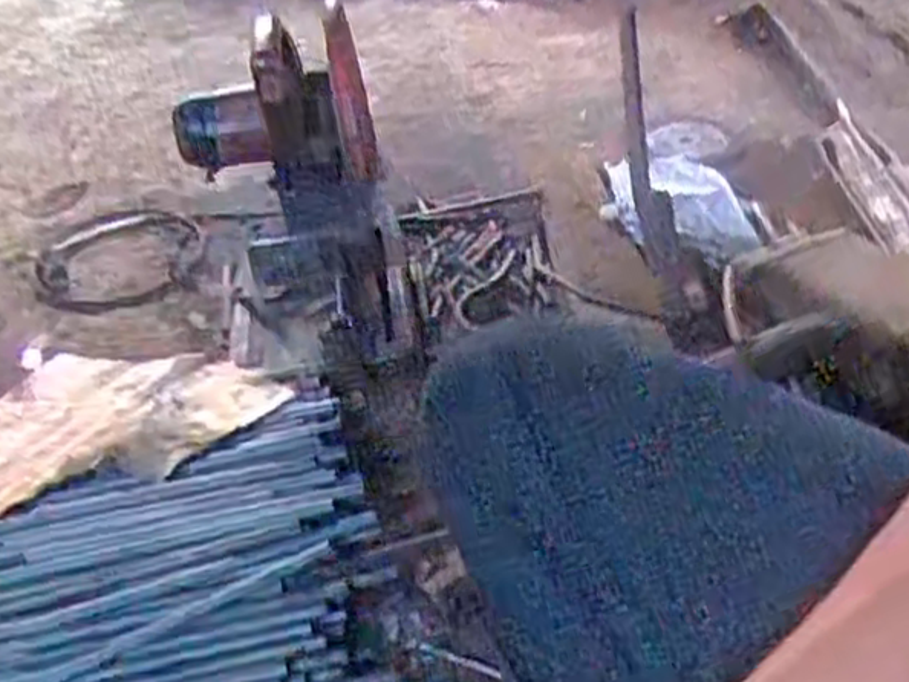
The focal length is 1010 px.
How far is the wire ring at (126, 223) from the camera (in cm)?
175.6
